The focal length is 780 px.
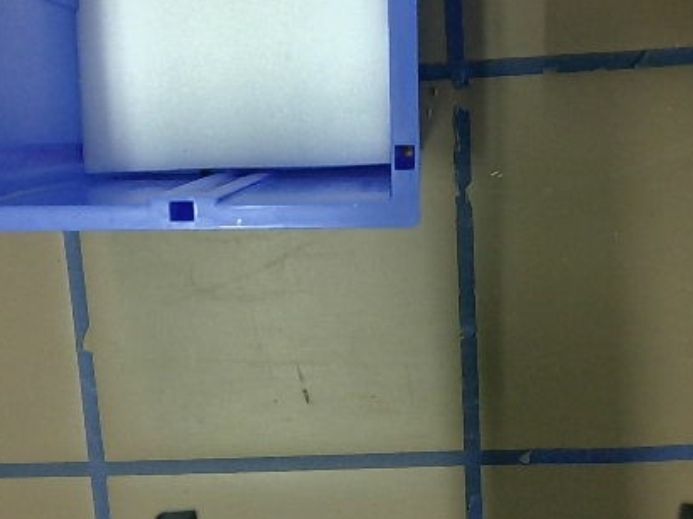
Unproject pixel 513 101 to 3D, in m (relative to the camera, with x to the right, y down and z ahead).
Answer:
(0.098, -0.092, 0.452)

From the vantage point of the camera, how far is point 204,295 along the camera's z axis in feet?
1.615

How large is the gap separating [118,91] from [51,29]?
48 millimetres

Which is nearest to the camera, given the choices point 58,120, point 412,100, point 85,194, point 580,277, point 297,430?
point 412,100

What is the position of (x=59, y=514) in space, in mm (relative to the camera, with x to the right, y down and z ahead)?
(-191, 171, 531)

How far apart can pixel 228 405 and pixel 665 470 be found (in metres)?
0.279

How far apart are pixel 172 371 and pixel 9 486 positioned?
14.1cm

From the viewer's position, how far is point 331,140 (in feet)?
1.418

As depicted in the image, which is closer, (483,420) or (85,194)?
(85,194)

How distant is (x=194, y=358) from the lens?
501 mm

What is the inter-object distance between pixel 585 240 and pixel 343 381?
173 mm

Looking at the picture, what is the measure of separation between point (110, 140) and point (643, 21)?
0.309m

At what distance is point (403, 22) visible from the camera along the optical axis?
1.038 feet

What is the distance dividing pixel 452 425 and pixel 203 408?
160mm

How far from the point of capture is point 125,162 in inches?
17.46

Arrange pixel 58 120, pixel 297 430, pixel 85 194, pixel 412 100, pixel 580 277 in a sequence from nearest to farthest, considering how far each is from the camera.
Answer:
pixel 412 100 < pixel 85 194 < pixel 58 120 < pixel 580 277 < pixel 297 430

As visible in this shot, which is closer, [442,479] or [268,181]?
[268,181]

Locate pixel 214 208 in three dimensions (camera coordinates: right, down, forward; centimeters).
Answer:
(-5.6, -2.2, 33.2)

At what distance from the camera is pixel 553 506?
497mm

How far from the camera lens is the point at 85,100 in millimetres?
439

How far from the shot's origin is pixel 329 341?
0.490m

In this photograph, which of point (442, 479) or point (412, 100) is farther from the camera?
point (442, 479)

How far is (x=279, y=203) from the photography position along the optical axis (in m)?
0.339
